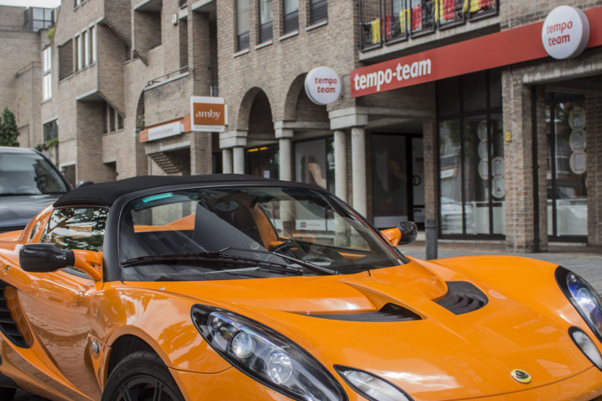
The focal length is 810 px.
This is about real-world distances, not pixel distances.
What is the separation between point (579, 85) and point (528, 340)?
15.2 metres

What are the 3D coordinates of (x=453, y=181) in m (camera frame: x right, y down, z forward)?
(3.96, -0.48, 21.26)

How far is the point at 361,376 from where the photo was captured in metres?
2.54

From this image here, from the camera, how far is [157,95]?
32703 millimetres

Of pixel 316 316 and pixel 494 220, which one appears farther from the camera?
pixel 494 220

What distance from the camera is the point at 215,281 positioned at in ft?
10.7

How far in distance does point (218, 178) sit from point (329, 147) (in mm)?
22274

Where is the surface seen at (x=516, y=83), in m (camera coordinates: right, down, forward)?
(4.30, -2.33, 16.45)

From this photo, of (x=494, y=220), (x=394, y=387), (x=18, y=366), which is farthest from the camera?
(x=494, y=220)

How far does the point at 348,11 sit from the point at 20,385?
59.6 ft

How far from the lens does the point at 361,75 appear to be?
20.6 meters

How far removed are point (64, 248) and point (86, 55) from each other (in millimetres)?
39920

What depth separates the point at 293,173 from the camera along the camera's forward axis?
26962 mm

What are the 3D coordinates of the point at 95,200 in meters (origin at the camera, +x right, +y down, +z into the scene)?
(-1.02, 0.00, 4.04)

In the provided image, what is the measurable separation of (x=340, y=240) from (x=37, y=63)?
69.1 meters

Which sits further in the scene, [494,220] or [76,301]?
[494,220]

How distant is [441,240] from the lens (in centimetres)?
2179

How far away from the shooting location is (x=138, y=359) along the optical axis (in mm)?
2972

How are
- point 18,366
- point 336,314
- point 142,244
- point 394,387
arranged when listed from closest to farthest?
point 394,387 → point 336,314 → point 142,244 → point 18,366

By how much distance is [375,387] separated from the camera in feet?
8.24

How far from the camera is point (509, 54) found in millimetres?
16367

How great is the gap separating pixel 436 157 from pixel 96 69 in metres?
23.0

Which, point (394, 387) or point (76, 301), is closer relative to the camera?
point (394, 387)
